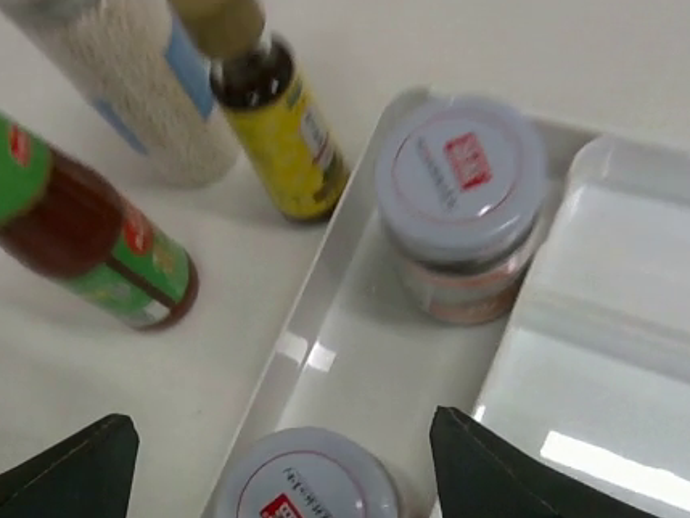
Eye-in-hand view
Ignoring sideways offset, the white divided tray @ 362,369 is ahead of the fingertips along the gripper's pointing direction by 11 cm.
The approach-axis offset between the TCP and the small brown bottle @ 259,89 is 15 cm.
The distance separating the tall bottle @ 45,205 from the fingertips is 15 cm.
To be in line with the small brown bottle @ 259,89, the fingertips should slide 1 cm left.
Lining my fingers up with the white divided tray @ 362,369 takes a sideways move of 4 cm right.
